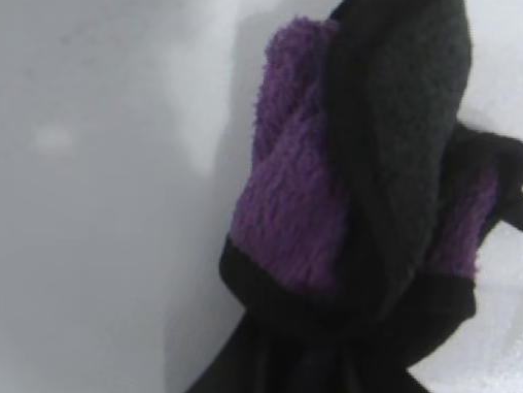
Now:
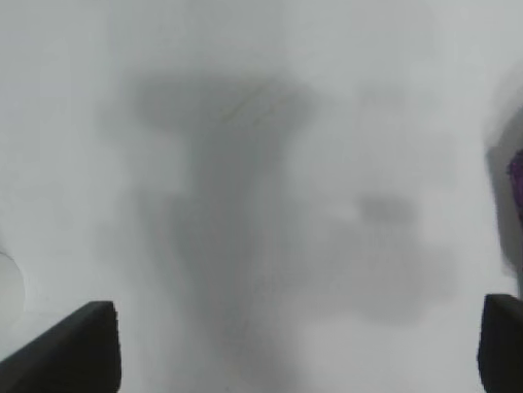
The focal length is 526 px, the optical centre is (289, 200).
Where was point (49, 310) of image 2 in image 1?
out of view
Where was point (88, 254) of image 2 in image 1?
out of view
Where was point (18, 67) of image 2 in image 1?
out of view
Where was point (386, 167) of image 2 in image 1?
out of view
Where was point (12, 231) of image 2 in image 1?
out of view
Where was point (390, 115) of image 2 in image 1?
out of view
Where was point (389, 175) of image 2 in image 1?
out of view
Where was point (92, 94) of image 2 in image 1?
out of view
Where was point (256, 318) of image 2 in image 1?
out of view
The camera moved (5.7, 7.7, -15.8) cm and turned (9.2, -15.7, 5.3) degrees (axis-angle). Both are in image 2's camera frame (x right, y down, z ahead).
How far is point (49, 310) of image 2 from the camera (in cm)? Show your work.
Same point in image 1: out of view, so can't triangulate
Depth by eye ≈ 32.0 cm
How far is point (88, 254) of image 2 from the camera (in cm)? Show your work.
Same point in image 1: out of view, so can't triangulate
Depth by eye ≈ 30.9 cm
